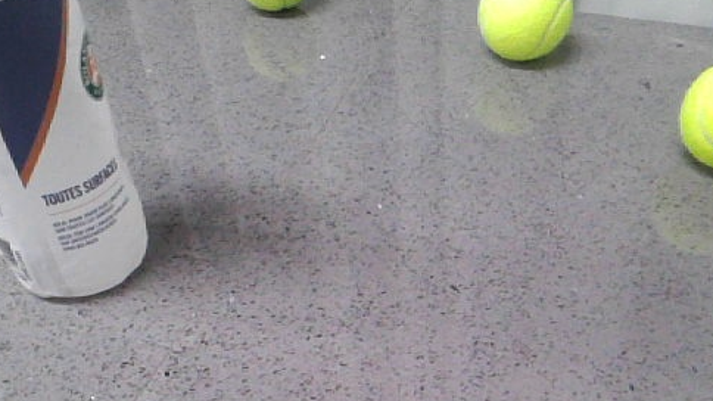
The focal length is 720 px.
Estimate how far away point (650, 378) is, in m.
0.34
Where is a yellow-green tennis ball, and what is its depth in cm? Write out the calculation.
Position in the image: (526, 6)
Edges: (479, 13), (572, 13)
Size in pixels = 572 − 479 = 93 px
True size ≈ 6.5 cm
Depth = focal length × true size / size in pixels = 720 × 6.5 / 93 = 50.3 cm
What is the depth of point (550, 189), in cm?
44.1
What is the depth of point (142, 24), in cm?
60.5
